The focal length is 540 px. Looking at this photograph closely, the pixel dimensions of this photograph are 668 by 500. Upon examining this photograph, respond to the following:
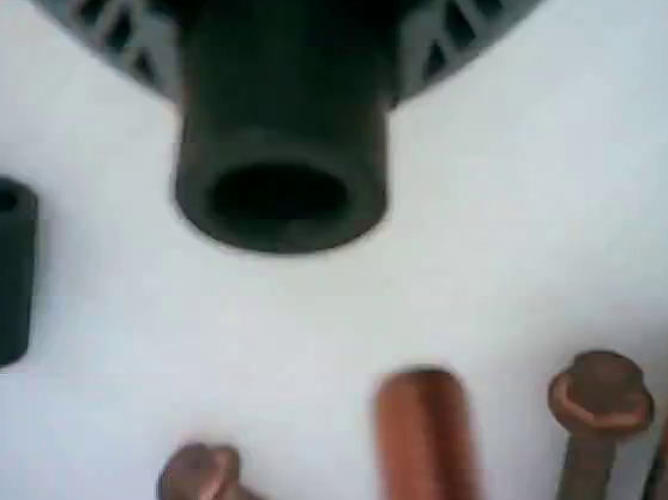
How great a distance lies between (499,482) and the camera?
18.4cm

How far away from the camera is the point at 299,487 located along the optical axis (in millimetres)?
185

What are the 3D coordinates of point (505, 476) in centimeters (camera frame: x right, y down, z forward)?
(5.9, 7.8, 18.5)

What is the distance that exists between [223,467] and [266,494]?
0.058 feet

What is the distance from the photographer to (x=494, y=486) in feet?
0.60

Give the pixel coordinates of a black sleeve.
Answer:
[281, 150]

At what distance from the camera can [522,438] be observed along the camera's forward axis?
19.0 cm

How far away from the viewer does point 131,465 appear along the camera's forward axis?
0.623 feet

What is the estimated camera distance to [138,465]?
19.0cm

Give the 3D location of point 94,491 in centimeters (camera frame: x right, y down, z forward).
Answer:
(-8.2, 8.2, 18.6)

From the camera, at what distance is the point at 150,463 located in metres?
0.19

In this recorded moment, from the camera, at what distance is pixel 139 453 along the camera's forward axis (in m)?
0.19
